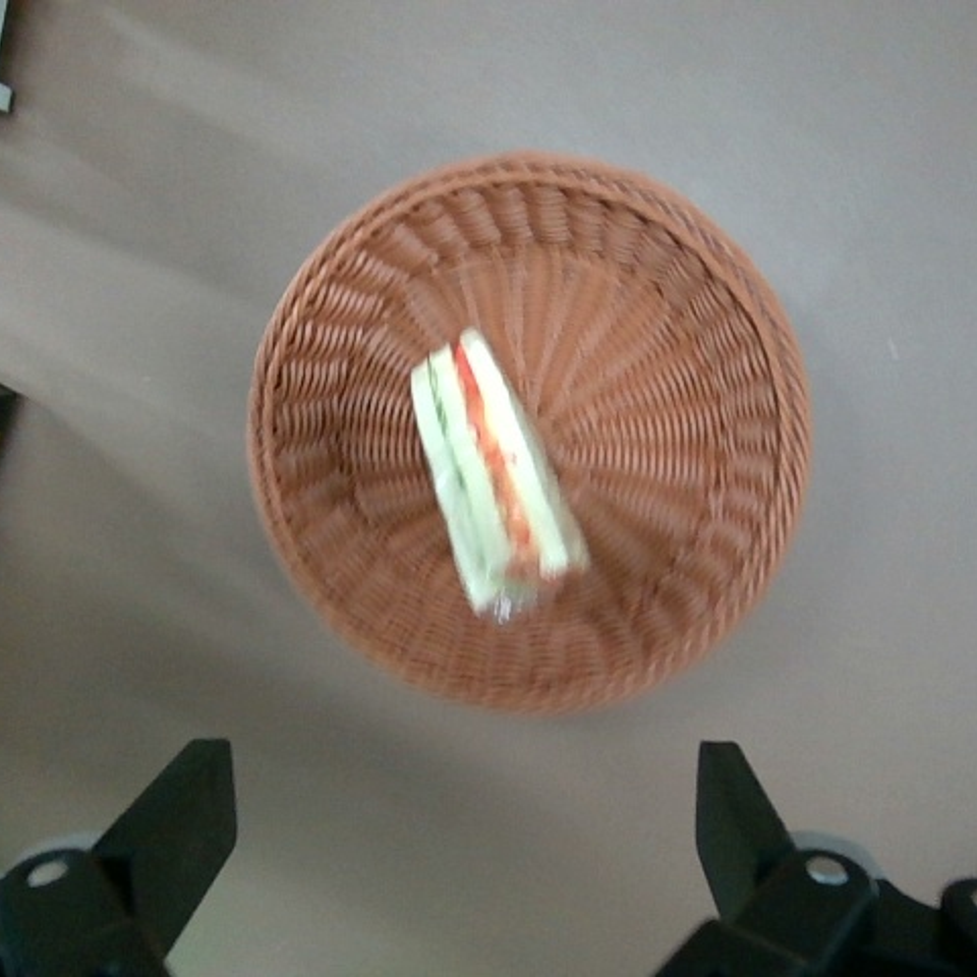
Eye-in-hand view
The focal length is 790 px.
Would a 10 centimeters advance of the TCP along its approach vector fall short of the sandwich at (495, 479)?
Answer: yes
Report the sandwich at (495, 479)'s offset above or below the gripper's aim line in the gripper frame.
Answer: up 2.6 centimeters
